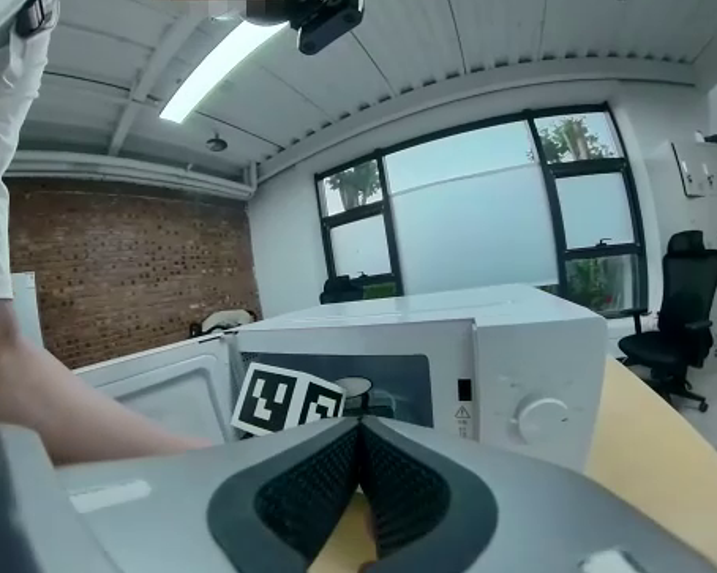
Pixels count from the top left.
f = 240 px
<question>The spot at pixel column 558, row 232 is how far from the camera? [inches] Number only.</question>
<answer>72.0</answer>
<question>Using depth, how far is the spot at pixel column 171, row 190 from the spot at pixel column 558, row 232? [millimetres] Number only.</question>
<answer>4185</answer>
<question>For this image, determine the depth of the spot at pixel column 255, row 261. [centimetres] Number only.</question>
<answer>336.8</answer>
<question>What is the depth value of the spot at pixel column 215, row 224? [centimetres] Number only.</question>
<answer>289.2</answer>
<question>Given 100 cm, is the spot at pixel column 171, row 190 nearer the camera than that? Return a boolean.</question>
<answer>False</answer>
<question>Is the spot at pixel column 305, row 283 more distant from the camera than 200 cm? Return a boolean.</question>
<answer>True</answer>
